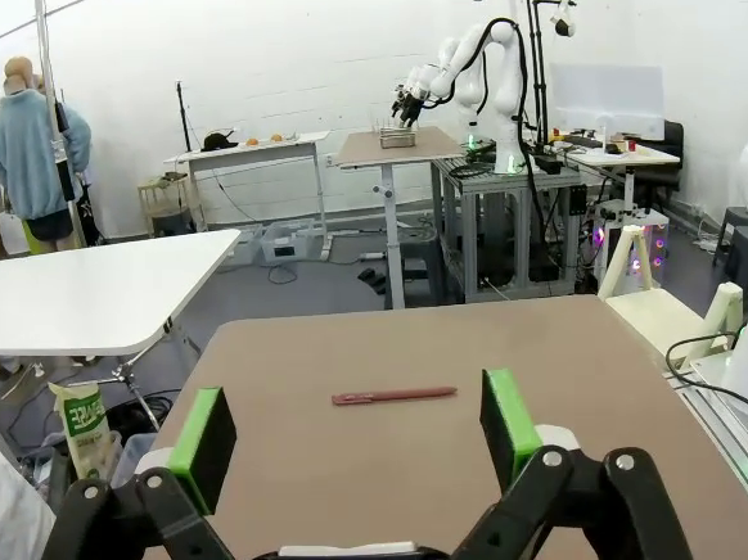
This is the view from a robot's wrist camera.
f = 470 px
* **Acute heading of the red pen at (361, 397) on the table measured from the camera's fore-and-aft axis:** 89°
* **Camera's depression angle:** 25°
